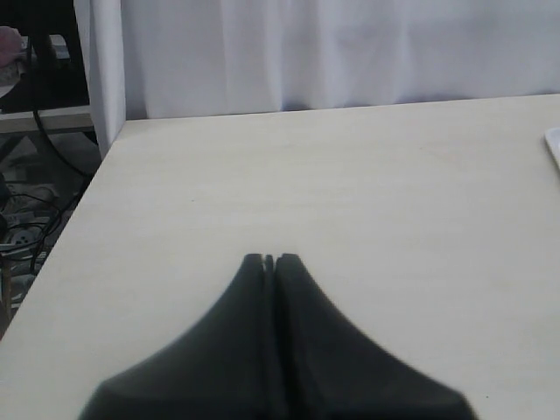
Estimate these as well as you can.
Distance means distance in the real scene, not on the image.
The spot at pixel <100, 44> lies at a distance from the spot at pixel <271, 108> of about 10in.
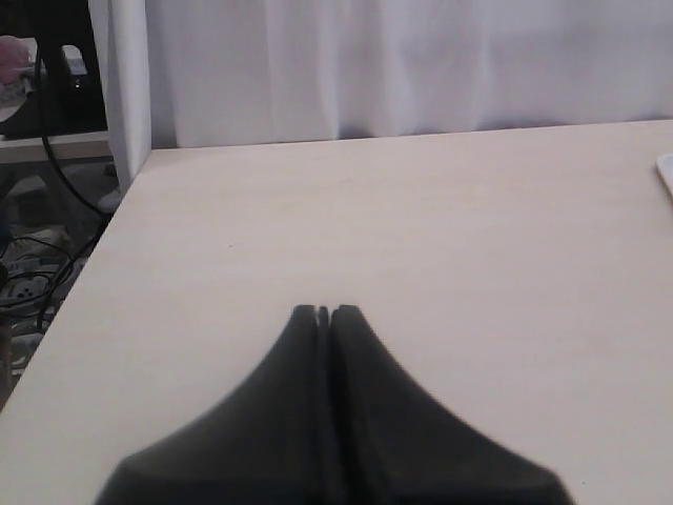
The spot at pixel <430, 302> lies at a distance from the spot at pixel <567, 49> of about 17in.
